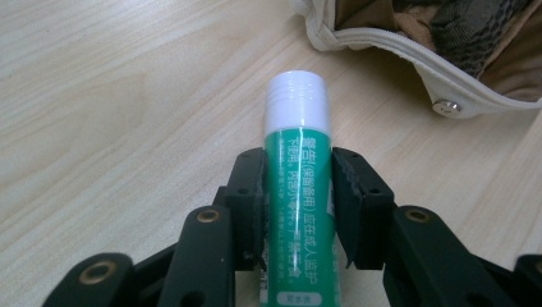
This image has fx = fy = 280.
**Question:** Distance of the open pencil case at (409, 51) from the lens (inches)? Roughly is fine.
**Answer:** Approx. 4 in.

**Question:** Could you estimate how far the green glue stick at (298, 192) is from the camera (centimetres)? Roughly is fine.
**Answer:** Approx. 9 cm.

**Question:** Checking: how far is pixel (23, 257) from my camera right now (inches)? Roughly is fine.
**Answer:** Approx. 4 in.

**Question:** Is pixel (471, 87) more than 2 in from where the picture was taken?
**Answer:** Yes.

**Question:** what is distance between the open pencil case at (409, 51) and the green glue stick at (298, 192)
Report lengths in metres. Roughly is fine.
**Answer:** Approx. 0.07 m.

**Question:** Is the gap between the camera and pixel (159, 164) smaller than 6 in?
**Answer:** Yes.

